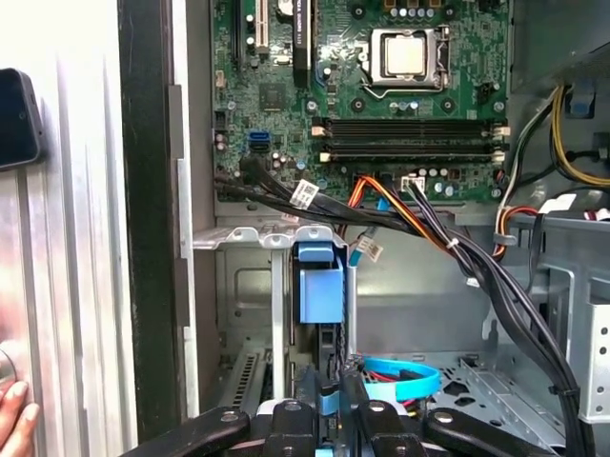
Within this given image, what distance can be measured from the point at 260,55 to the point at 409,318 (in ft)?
0.870

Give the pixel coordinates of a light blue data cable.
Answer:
(400, 386)

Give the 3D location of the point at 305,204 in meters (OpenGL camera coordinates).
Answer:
(0.000, 0.019, -0.254)

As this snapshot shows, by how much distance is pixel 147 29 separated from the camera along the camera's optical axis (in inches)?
6.14

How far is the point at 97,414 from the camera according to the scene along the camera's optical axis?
0.351 metres

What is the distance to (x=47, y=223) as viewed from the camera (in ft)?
1.091

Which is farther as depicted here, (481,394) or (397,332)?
(397,332)

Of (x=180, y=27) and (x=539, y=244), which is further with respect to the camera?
(x=539, y=244)

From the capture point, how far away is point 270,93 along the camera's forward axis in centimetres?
31.1

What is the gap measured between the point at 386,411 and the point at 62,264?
13.14 inches

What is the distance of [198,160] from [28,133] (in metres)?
0.163

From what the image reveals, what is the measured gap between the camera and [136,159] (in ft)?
0.525

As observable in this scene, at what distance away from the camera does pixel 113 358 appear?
346 millimetres

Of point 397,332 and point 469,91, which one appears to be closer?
point 469,91

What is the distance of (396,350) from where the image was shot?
353 mm

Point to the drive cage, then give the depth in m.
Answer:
[238,276], 0.339 m

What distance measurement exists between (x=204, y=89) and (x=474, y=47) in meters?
0.225

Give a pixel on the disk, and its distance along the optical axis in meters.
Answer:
(320, 282), 0.184 meters

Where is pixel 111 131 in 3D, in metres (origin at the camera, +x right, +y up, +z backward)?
(-0.170, 0.088, -0.327)

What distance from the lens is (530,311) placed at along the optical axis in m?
0.240
